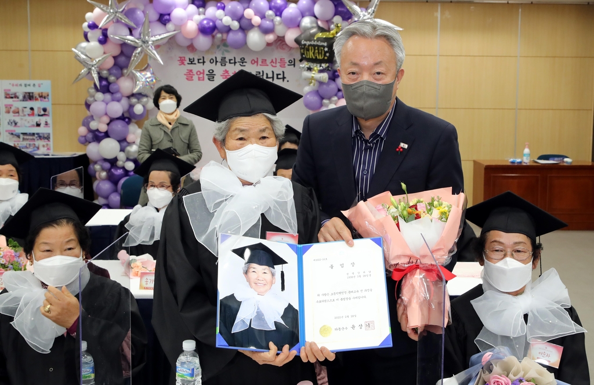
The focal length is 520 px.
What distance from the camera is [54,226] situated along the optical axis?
2.50 meters

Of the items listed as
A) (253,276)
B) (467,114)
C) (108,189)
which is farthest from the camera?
(467,114)

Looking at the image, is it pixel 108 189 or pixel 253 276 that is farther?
pixel 108 189

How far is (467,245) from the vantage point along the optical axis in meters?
3.73

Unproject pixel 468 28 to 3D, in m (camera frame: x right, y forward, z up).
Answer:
(3.08, 9.34, 2.94)

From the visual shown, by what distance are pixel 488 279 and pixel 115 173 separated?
671 centimetres

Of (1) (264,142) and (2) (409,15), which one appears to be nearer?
(1) (264,142)

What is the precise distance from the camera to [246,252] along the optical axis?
5.88 feet

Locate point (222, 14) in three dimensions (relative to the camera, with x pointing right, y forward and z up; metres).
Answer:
(-1.10, 7.71, 2.64)

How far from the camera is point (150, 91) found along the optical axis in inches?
311

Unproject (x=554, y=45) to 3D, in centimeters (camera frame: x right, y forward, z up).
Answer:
(466, 942, 265)

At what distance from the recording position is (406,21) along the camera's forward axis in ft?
30.5

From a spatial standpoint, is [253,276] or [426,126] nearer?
[253,276]

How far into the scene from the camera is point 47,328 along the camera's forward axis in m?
2.42

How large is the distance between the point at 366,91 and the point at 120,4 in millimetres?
7316

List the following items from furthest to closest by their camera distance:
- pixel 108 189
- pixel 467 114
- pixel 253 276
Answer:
pixel 467 114 → pixel 108 189 → pixel 253 276

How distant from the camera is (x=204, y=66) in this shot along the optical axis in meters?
8.68

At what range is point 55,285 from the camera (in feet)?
7.84

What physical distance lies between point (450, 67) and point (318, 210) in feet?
26.8

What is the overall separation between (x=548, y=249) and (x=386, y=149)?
624 centimetres

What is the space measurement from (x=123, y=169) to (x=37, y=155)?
58.0 inches

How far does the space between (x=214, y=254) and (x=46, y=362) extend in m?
1.21

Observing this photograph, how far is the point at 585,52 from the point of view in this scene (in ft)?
31.0
